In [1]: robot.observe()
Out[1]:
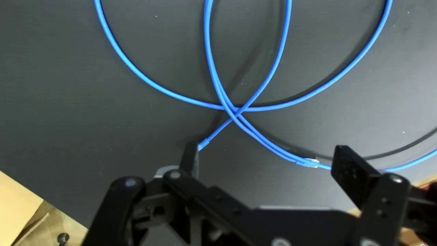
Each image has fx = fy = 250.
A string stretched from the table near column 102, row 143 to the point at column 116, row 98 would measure three inches.
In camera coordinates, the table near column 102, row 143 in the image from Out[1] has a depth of fifteen inches.
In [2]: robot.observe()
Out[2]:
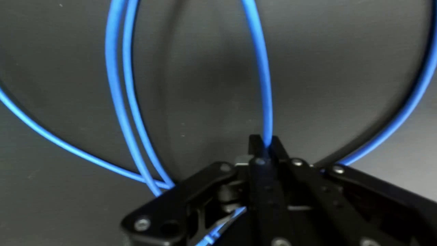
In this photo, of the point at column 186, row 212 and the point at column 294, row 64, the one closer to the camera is the point at column 186, row 212.
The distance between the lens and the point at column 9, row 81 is nine inches.
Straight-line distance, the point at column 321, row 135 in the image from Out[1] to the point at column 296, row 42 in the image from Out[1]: six inches.
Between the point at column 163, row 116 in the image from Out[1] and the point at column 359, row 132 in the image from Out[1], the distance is twelve inches.
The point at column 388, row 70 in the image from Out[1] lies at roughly thirteen inches from the camera.
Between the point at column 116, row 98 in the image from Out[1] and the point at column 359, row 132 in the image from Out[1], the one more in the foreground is the point at column 116, row 98 in the image from Out[1].
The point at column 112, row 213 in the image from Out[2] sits eleven inches from the camera.
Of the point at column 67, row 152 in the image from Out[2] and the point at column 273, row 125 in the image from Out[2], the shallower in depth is the point at column 273, row 125 in the image from Out[2].
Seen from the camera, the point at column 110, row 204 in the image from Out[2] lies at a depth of eleven inches.
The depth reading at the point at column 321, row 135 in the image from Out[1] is fifteen inches.
